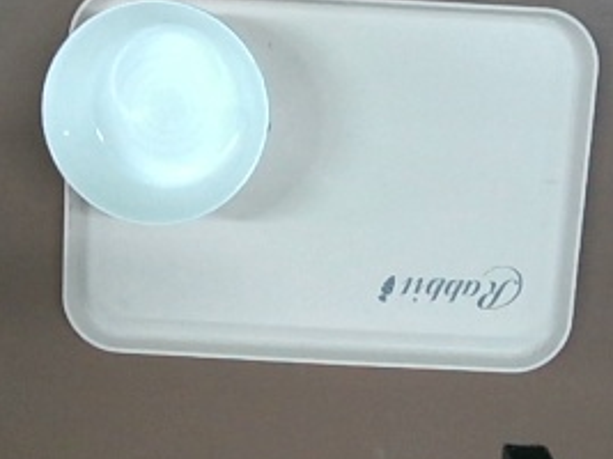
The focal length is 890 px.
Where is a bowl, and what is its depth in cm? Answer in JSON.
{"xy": [157, 109], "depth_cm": 50.7}
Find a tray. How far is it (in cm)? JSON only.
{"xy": [400, 232], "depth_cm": 53.5}
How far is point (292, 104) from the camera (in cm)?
52.4
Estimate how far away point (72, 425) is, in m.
0.549
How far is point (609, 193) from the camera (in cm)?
53.5
